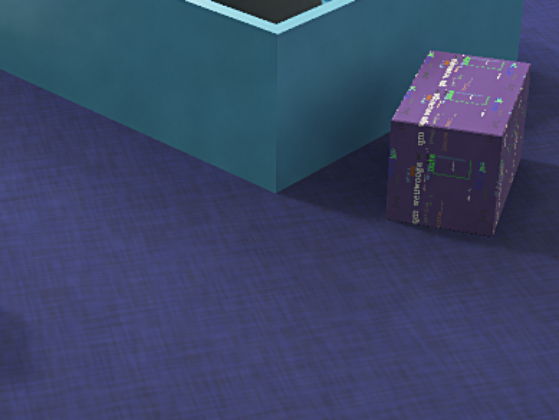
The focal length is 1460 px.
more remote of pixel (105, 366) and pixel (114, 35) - Pixel (114, 35).
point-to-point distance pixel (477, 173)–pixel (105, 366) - 27.9 centimeters.
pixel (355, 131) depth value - 106.7 centimeters.
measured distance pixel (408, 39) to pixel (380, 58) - 3.4 centimeters.
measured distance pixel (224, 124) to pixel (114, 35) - 11.8 centimeters.
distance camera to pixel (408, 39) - 107.7 centimeters.
